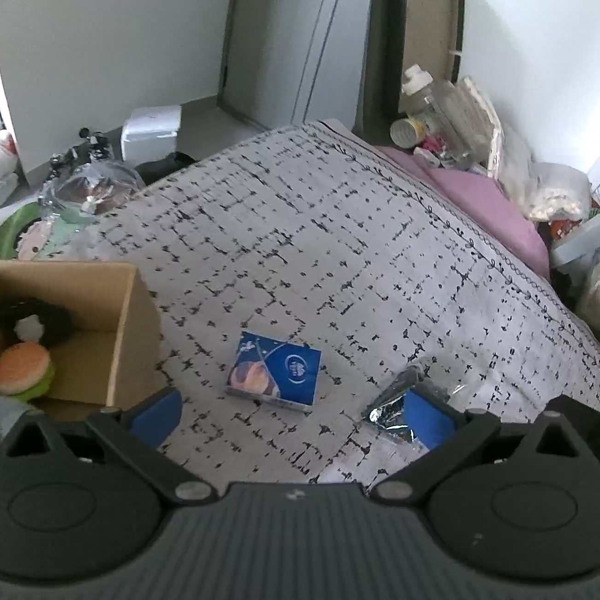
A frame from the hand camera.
Is the pixel column number of the plush burger lower than that of the image's centre column?
Yes
If this photo were rotated 90 degrees clockwise, would the plush burger end up above or below the blue tissue pack?
Above
Suppose a light puff of air blows the black-and-white plush slightly toward the camera's right. Do the black-and-white plush and the blue tissue pack end up further apart or closer together?
Closer together
